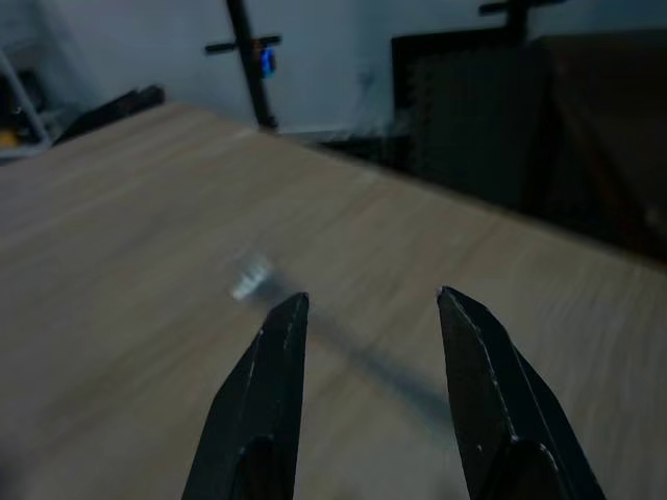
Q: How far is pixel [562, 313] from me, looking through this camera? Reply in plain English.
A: 19.6 centimetres, roughly.
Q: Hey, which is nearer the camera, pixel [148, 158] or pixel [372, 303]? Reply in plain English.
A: Pixel [372, 303] sits closer.
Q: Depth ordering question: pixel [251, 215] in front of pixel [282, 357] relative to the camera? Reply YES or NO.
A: NO
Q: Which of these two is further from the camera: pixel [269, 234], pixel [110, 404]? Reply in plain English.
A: Pixel [269, 234] is more distant.
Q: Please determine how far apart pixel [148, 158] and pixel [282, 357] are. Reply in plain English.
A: They're about 40.6 centimetres apart.
